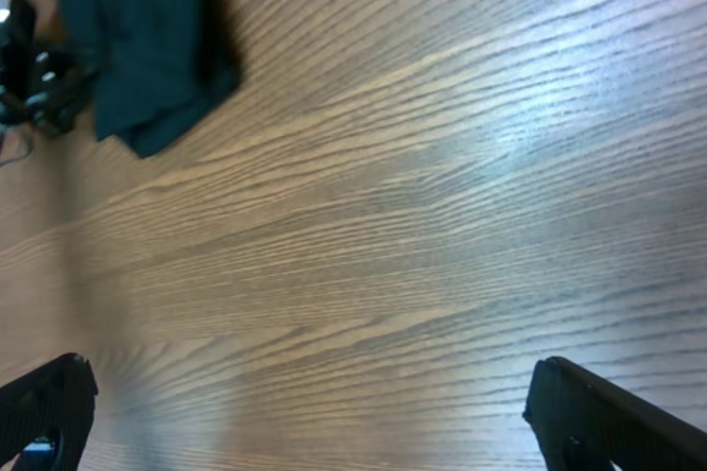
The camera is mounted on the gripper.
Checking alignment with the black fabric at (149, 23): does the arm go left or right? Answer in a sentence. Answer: In the photo, the black fabric at (149, 23) is found to the left of the gripper.
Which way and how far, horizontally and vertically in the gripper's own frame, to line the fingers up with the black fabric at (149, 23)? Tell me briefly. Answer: Go 138 millimeters left and 50 millimeters up.
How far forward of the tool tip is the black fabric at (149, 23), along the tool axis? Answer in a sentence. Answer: The forward distance from the fingertips along the gripper's axis to the black fabric at (149, 23) is 348 millimeters.
